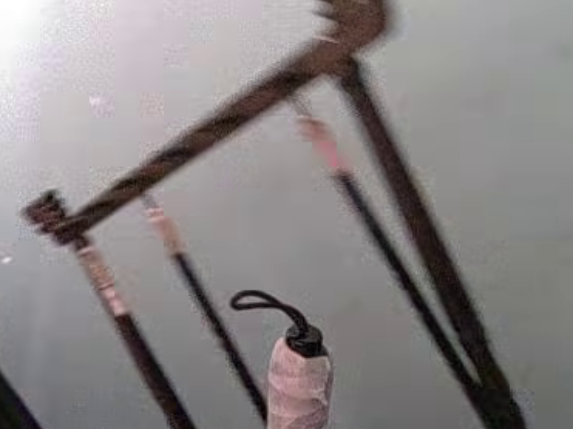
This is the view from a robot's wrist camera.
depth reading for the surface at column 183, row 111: 53.0 cm
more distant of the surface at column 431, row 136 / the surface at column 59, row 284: The surface at column 59, row 284
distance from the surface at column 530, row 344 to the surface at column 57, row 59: 49.2 cm
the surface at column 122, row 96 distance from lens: 56.4 cm
